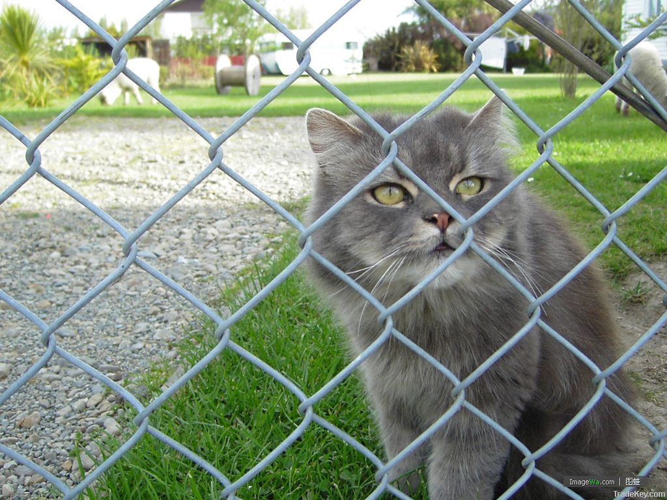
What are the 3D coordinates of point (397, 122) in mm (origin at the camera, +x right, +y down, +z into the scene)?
(231, -458, 2127)

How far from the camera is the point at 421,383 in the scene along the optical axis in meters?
1.89

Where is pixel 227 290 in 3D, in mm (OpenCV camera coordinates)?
(-618, 233, 3438)

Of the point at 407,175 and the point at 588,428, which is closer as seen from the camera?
the point at 407,175

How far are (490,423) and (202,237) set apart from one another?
396 centimetres

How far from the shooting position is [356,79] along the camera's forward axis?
17625 millimetres

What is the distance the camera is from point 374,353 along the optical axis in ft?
6.37

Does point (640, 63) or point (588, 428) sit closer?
point (588, 428)

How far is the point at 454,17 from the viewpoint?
10.9 meters

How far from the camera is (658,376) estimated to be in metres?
2.68

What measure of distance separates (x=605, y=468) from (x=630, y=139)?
6040 mm

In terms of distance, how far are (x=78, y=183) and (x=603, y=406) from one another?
6291 mm

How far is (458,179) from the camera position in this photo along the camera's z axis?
5.92ft

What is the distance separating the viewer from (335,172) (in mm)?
2006

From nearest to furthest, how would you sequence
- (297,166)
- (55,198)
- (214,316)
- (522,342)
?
(214,316) → (522,342) → (55,198) → (297,166)

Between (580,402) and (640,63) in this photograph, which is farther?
(640,63)

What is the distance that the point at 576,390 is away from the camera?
2.08 metres

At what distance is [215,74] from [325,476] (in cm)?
1939

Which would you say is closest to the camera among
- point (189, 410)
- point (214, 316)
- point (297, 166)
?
point (214, 316)

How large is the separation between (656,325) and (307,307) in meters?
1.93

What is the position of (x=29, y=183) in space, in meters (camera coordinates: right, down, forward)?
(-3.60, -0.79, 7.01)

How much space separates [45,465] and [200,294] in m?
1.70

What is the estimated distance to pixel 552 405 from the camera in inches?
79.9
